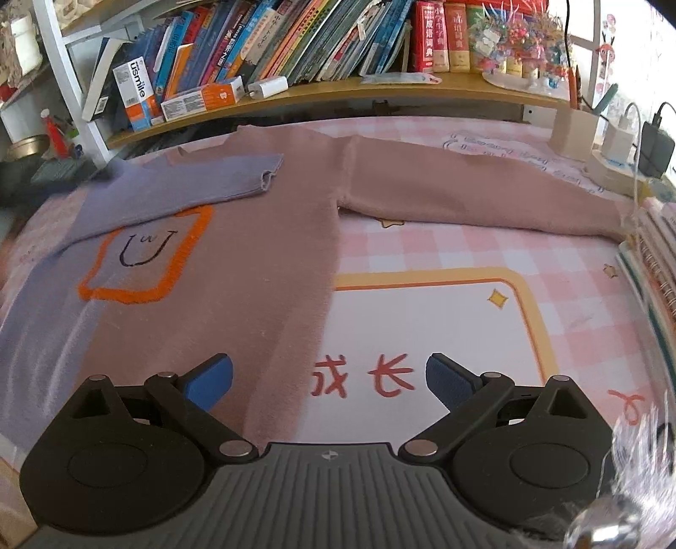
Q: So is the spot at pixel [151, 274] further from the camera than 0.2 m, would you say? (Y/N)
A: Y
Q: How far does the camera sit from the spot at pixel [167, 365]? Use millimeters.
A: I'd say 182 mm.
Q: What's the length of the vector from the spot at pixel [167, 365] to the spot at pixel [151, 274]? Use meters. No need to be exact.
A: My estimate is 0.10 m.
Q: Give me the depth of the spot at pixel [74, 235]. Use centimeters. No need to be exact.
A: The spot at pixel [74, 235] sits about 32 cm away.
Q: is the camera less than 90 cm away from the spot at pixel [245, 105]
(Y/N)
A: Y
